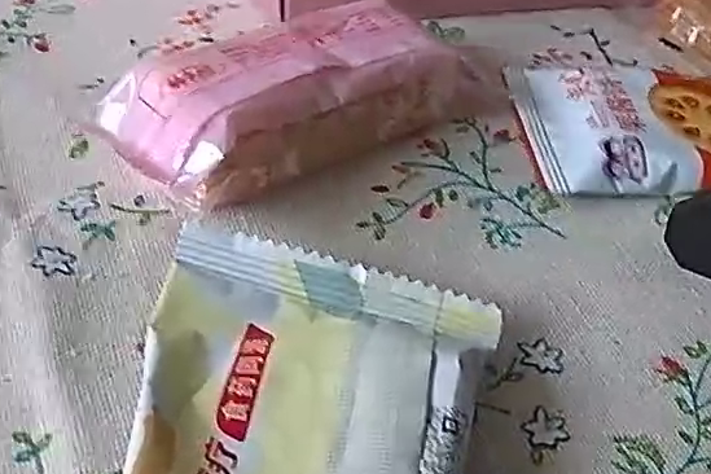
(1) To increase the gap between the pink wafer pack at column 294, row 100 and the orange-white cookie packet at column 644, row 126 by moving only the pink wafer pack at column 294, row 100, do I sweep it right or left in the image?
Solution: Left.
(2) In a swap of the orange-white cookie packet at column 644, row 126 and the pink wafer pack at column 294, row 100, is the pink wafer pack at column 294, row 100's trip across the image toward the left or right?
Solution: Right.
